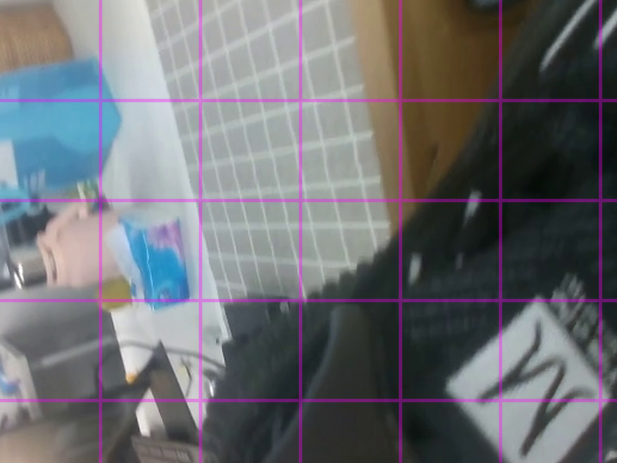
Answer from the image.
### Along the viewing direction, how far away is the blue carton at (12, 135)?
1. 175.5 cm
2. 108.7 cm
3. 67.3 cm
2

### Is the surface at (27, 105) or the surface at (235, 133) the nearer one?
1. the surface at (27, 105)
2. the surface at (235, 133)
2

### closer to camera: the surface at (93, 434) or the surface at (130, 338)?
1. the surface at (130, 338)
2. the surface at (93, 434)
2

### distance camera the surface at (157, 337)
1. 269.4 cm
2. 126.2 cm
2

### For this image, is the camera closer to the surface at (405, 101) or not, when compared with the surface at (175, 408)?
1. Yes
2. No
1

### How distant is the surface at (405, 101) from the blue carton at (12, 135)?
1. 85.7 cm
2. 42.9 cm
1

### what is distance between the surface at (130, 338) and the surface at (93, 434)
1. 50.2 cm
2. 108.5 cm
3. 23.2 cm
3

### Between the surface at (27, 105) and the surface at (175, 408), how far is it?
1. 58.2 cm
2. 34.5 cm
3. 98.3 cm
1

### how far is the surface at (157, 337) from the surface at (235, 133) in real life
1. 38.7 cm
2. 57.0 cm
2

